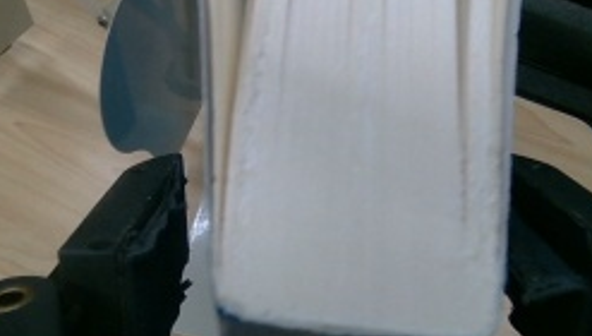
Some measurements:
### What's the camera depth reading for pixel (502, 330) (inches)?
11.9 inches

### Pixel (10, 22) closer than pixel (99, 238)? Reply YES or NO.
NO

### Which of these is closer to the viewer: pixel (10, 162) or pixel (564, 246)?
Pixel (564, 246)

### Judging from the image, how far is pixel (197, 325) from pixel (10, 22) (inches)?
9.0 inches

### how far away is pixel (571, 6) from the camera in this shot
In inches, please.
56.5 inches

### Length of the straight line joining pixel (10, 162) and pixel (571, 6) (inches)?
60.1 inches

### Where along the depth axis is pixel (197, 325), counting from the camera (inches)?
11.2 inches

